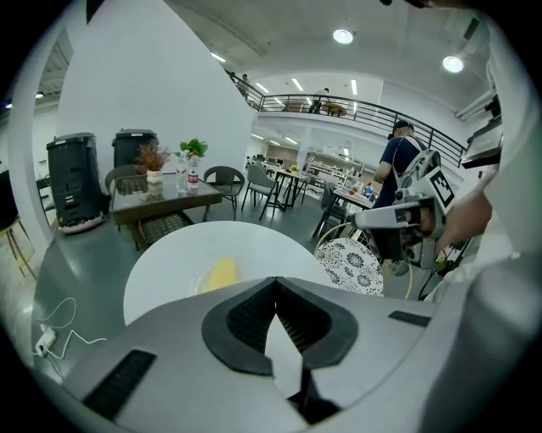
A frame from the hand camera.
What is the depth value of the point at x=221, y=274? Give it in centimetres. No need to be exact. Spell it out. Twenty-three centimetres.
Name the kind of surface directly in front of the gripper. A round white tabletop
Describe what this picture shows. A wide-angle view past a grey and black gripper shows a round white table with a yellow object on it, in an open room with tables, chairs, plants, a person in dark clothing and a railed upper level.
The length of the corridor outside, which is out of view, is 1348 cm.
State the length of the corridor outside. The corridor outside is 1348 cm long.
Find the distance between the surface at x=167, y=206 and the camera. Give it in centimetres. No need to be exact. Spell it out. Fifty-two centimetres.
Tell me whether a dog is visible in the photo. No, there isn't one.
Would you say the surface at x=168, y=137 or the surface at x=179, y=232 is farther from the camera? The surface at x=168, y=137.
